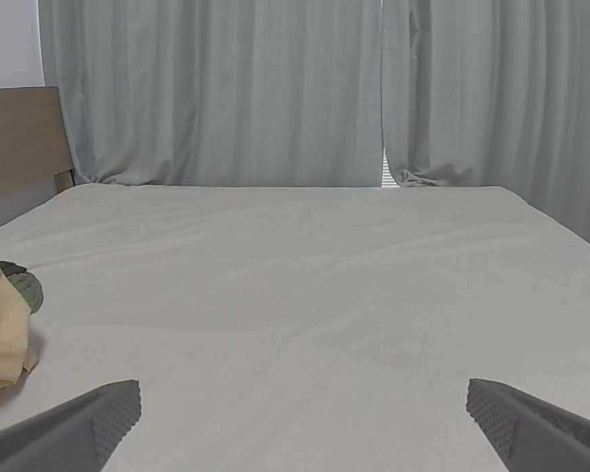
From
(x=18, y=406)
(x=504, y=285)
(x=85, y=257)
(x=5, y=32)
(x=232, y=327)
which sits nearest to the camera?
(x=18, y=406)

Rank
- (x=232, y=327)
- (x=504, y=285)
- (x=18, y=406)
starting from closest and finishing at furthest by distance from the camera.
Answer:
(x=18, y=406) → (x=232, y=327) → (x=504, y=285)

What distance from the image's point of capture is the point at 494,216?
3.489 ft

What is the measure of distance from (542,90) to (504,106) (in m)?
0.180

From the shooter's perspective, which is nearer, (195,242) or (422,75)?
(195,242)

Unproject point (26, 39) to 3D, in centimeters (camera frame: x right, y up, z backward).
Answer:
(-120.1, 84.1, -119.1)

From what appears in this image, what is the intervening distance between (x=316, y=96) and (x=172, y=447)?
1.265m

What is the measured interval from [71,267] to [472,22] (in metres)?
1.557

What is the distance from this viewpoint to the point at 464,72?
1.209m

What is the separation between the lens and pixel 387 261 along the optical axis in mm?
794

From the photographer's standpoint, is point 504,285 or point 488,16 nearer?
point 504,285

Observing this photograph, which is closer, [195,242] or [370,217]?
[195,242]

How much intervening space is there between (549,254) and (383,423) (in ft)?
2.305

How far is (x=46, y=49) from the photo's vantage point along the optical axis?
1.271 m

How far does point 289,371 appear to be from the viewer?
0.487 meters

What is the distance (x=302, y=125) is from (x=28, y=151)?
1.143m

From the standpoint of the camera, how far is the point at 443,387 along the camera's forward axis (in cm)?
43.7

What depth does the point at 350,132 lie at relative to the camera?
1.372 metres

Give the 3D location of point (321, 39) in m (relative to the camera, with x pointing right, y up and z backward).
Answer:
(0.099, 0.751, -1.236)

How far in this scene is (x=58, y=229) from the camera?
1004mm

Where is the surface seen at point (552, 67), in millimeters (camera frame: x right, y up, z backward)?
(1068, 683, -1156)

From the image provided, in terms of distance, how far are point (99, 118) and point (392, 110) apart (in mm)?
1278

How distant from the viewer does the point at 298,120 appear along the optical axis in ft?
4.547
